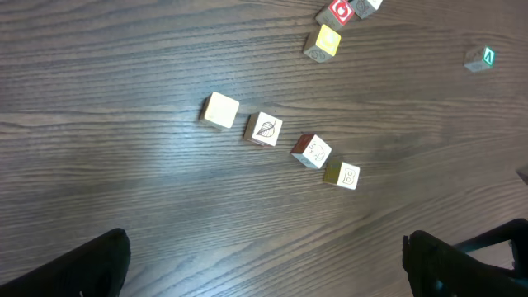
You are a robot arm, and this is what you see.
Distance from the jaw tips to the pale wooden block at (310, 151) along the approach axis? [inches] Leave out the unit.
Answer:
8.3
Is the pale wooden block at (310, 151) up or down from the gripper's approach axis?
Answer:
down
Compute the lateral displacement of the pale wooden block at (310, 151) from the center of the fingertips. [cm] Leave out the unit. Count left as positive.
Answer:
-5.3
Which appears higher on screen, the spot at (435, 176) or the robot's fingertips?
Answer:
the spot at (435, 176)
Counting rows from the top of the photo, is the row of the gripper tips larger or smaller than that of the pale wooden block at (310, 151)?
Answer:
larger
